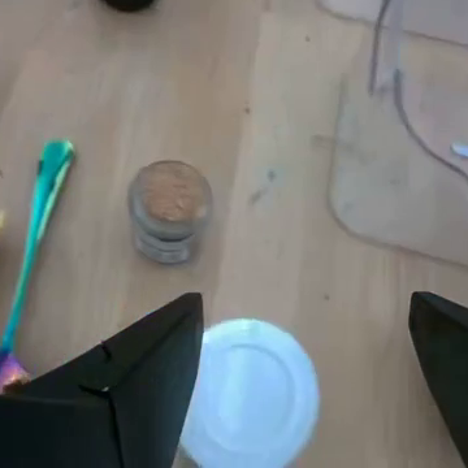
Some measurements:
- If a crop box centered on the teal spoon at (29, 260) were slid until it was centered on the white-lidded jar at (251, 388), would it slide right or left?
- Right.
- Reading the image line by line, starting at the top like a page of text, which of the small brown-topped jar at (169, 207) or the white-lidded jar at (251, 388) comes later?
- The white-lidded jar.
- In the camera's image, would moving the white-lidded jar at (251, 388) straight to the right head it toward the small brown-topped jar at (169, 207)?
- No.
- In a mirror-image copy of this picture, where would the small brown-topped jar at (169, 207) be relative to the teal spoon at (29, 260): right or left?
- Left.
